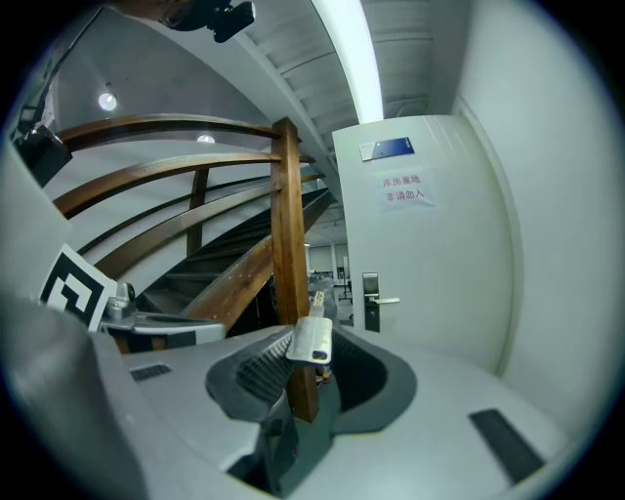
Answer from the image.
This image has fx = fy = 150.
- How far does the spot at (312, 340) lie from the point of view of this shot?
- Around 0.092 meters.
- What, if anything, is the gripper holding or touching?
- The gripper is holding a small, pale, block-shaped object between its dark jaws.
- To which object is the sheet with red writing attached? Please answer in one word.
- Door
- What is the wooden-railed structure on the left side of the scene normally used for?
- It is a staircase, which is normally used for walking between different levels of a building.
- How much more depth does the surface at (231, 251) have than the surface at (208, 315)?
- Around 0.401 meters.
